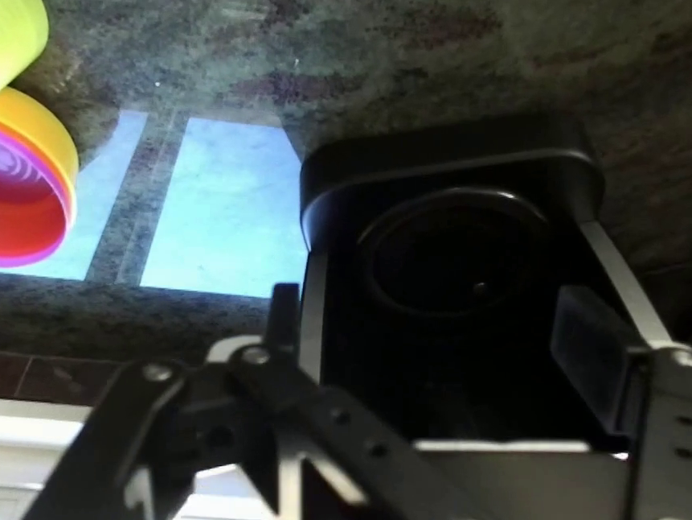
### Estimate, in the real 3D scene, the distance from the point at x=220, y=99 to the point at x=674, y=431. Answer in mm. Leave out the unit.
335

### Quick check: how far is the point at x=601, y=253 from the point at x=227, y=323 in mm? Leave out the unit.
322

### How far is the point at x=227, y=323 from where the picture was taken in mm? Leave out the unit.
539

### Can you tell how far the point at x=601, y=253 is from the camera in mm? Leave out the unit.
370

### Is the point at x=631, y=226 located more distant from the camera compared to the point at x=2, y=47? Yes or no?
yes

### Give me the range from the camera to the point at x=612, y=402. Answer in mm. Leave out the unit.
136

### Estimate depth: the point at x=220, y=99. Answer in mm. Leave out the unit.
373

